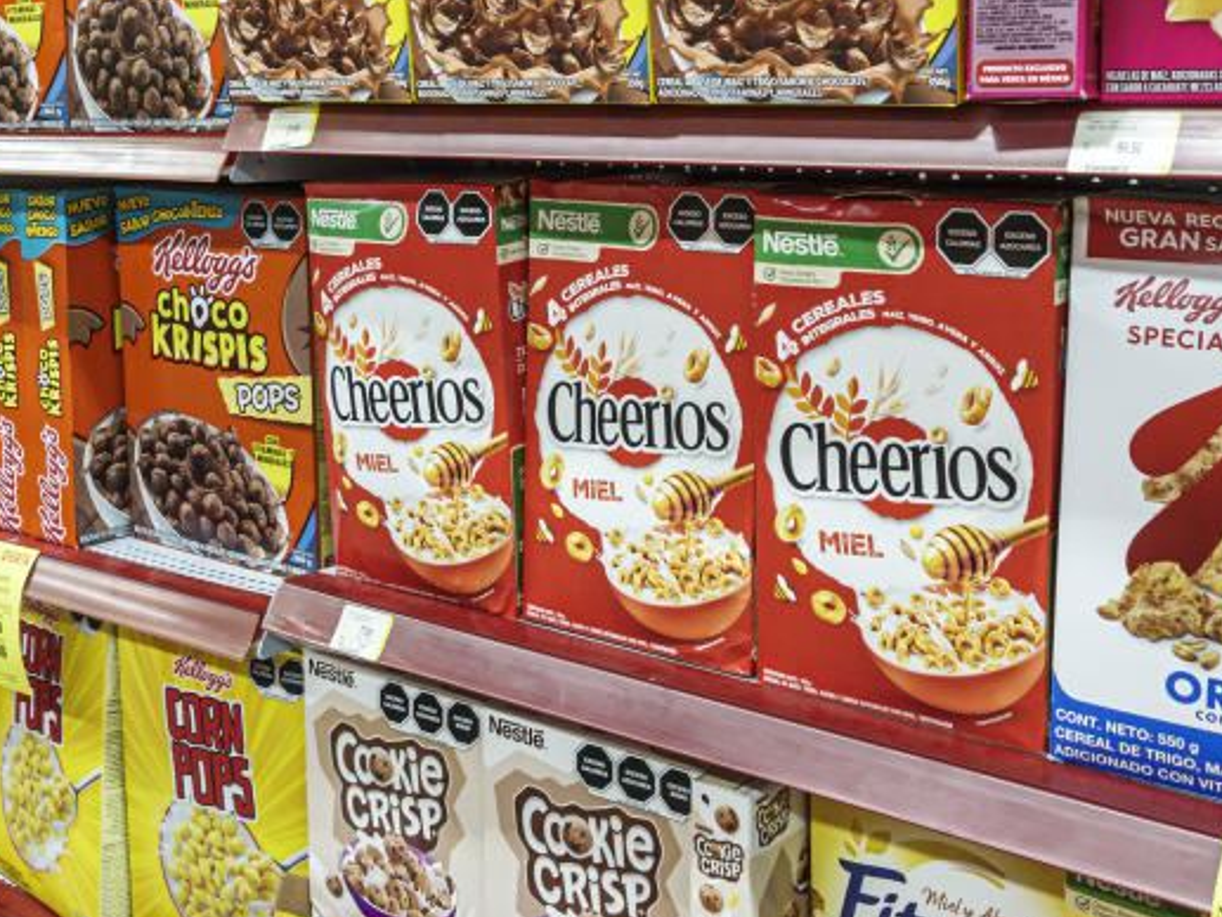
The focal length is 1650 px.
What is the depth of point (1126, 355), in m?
0.83
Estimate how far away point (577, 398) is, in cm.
102.6
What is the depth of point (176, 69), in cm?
121.6
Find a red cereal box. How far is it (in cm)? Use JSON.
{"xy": [644, 417], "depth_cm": 100.1}
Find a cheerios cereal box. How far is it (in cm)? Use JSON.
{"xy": [908, 452], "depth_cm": 89.8}
